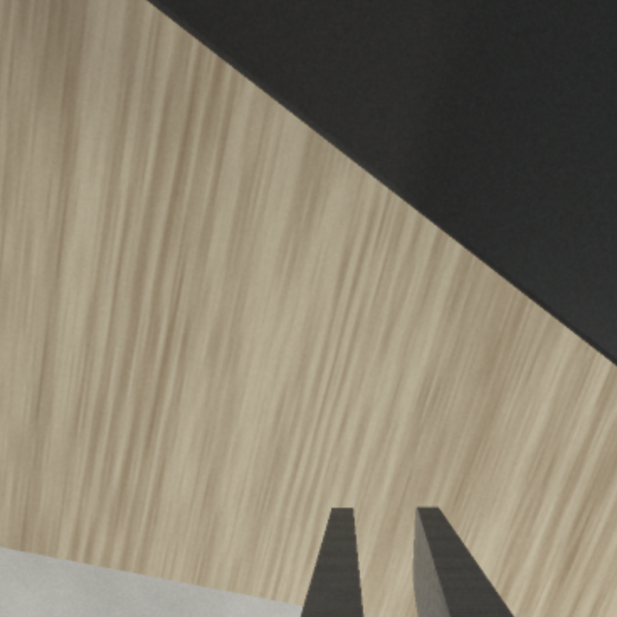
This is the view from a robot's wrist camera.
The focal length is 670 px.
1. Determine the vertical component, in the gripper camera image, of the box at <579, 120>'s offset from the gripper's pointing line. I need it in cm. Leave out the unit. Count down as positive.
-7.1
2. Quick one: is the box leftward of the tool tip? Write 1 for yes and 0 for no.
0
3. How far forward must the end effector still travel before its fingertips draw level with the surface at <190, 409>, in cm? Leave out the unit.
8.3
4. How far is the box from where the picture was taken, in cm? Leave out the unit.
8.1
